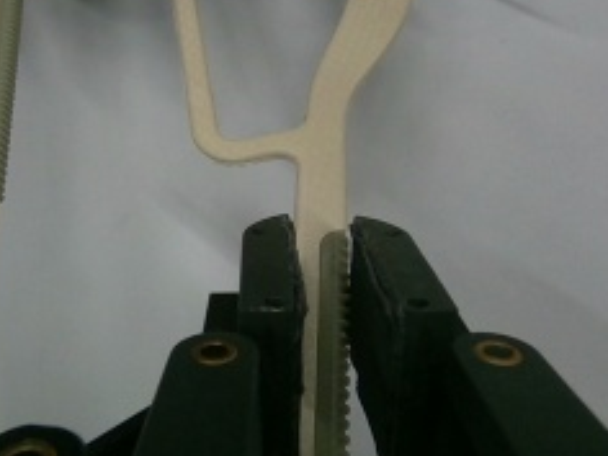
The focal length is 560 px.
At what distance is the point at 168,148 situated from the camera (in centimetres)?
17.1

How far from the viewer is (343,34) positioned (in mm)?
120

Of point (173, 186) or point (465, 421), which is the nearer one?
point (465, 421)

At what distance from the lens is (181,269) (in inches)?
6.04

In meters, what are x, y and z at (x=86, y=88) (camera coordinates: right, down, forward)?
(-0.072, -0.046, 0.181)

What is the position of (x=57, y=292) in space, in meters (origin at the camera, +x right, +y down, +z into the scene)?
(-0.069, 0.018, 0.152)

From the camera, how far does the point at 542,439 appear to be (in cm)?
5.5

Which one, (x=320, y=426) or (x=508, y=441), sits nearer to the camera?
(x=508, y=441)

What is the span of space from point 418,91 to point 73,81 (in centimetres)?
11.3

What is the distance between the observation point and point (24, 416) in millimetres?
138

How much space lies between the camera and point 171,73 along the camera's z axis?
0.183 meters

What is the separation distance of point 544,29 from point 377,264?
5.60 inches

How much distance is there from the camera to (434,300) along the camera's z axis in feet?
0.248

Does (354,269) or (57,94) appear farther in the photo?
(57,94)

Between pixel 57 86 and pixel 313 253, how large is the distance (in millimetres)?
129

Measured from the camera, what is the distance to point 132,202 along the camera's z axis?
16.3 cm

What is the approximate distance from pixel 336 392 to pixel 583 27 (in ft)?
0.527

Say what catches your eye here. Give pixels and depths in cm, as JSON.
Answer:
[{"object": "ribbed bar", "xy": [328, 294], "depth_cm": 9.4}]
